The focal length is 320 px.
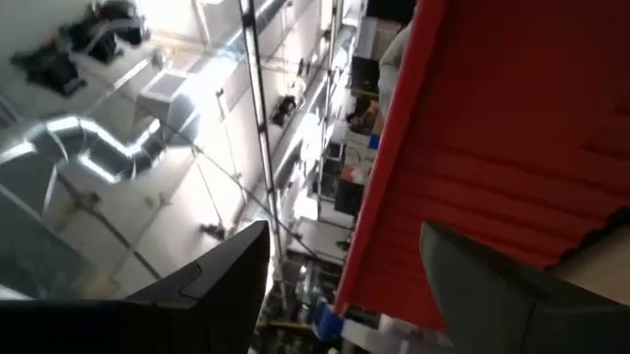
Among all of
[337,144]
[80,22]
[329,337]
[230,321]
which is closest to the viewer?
[230,321]

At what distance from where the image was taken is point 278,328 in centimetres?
135.1

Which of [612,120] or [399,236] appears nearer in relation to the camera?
[612,120]

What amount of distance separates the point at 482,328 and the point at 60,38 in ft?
9.547

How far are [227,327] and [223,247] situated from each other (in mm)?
19

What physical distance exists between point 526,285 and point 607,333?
0.018 m

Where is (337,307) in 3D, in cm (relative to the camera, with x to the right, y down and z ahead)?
(3.2, 20.0, 49.5)

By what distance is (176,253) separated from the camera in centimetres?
390.2

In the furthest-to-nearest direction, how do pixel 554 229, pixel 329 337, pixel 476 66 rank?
pixel 329 337 → pixel 554 229 → pixel 476 66

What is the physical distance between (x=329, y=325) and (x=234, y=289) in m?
0.602

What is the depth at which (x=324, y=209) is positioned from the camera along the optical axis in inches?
214.12

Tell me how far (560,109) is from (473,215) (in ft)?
0.377

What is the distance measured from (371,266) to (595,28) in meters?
0.304

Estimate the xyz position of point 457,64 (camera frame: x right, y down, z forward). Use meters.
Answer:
(0.087, -0.071, 0.197)

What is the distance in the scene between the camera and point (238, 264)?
0.075m

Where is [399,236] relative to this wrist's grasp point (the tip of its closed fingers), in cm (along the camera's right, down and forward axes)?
(7.5, 4.2, 22.4)

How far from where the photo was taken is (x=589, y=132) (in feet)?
0.673

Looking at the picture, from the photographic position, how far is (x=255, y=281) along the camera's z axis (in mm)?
87

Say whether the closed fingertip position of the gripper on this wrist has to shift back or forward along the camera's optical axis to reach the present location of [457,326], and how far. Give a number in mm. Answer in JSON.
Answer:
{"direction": "back", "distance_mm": 26}

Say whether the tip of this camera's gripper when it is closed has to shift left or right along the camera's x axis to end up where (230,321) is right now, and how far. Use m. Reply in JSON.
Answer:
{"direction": "left", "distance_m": 0.030}

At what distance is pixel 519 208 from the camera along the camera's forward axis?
0.867ft

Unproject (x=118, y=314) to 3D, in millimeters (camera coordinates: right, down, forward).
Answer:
(-23, 16, 37)

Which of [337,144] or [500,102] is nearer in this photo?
[500,102]

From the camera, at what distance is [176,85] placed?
9.076 ft

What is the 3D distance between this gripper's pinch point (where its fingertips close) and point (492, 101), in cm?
15.9

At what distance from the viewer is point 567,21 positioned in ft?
0.557
